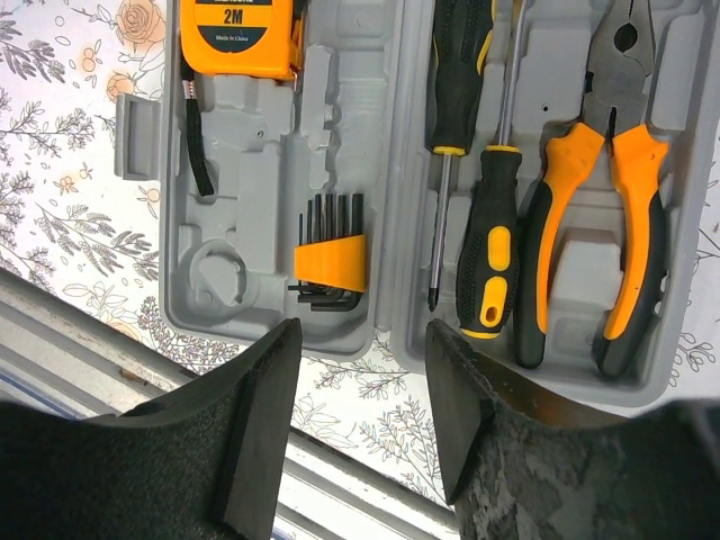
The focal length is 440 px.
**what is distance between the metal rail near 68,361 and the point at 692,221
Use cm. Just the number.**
35.8

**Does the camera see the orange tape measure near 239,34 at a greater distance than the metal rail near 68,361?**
Nope.

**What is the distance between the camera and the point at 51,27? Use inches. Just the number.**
10.4

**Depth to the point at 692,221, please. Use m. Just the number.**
0.175

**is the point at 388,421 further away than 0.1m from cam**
Yep.

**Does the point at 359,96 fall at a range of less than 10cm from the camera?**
Nope.

